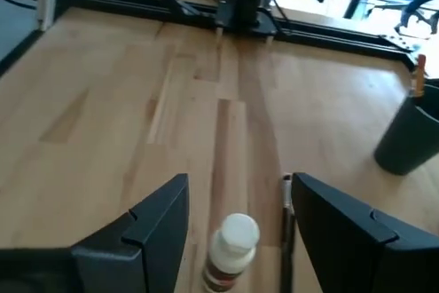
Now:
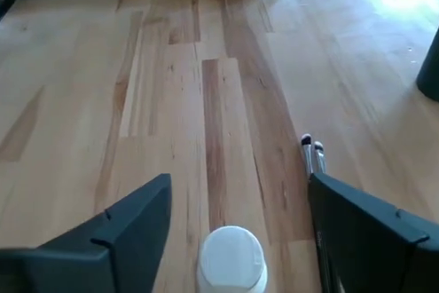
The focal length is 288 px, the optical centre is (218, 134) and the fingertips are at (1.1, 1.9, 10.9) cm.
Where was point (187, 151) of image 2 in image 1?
[199, 166]
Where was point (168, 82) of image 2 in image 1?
[190, 109]
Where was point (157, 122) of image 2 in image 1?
[178, 138]
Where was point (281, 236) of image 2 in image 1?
[258, 243]
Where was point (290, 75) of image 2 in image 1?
[284, 126]
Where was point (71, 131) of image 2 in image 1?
[108, 129]
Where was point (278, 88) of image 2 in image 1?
[273, 134]
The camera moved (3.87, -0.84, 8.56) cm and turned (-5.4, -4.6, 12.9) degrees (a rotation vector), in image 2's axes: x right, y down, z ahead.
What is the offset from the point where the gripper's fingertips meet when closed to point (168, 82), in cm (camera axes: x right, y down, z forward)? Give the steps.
Same point in image 1: (190, 109)
Lens distortion: small
Corrected for the turn = (190, 109) rotated by (5.4, 4.6, -12.9) degrees = (205, 86)
Parallax in x = 205 − 168 = 37 px
Pixels from centre = 205 − 218 = -13 px
Depth = (focal length × move right − pixels from centre × move ahead) / parallax = (288 × 3.87 − (-13) × 8.56) / 37 = (1114.56 − (-111.28)) / 37 = 1225.84 / 37 = 33.1 cm
Right of the camera = (x − centre x) × depth / focal length = (168 − 218) × 33.1 / 288 = -5.7 cm
Down from the camera = (y − centre y) × depth / focal length = (82 − 134) × 33.1 / 288 = -6.0 cm
From the fingertips = (right, down, depth) − fingertips = (-5.7, -6.0, 33.1) − (1.1, 1.9, 10.9) = (-6.8, -7.9, 22.2) cm
If I closed now, would that point be between the fingertips? no
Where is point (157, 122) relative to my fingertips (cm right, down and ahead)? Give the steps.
Same point in image 1: (178, 138)
Lens distortion: small
Corrected for the turn = (178, 138) rotated by (5.4, 4.6, -12.9) degrees = (200, 117)
Parallax in x = 200 − 157 = 43 px
Pixels from centre = 200 − 218 = -18 px
Depth = (focal length × move right − pixels from centre × move ahead) / parallax = (288 × 3.87 − (-18) × 8.56) / 43 = (1114.56 − (-154.08)) / 43 = 1268.64 / 43 = 29.5 cm
Right of the camera = (x − centre x) × depth / focal length = (157 − 218) × 29.5 / 288 = -6.2 cm
Down from the camera = (y − centre y) × depth / focal length = (122 − 134) × 29.5 / 288 = -1.2 cm
From the fingertips = (right, down, depth) − fingertips = (-6.2, -1.2, 29.5) − (1.1, 1.9, 10.9) = (-7.3, -3.1, 18.6) cm
If I closed now, would that point be between the fingertips? no
